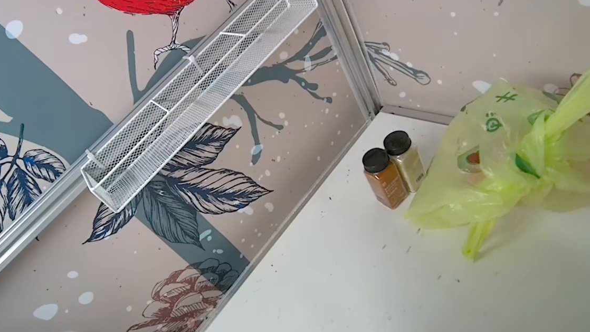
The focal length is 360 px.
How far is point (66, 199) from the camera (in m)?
0.53
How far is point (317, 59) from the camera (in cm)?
76.8
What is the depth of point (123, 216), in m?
0.63
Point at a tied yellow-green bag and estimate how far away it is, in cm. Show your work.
Pixel: (525, 151)
Endpoints: (530, 89), (584, 205)
Size in pixels = sqrt((584 - 530)**2 + (205 - 89)**2) = 128 px
True size ~ 14.8 cm
Distance = focal length * true size / size in pixels = 360 * 14.8 / 128 = 41.6 cm
